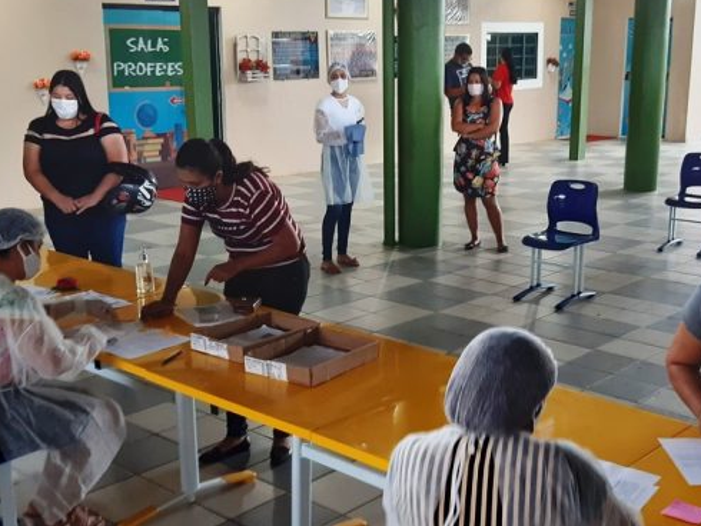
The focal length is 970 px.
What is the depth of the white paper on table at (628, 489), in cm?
265.0
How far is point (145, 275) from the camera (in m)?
4.602
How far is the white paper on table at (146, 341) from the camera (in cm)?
386.3
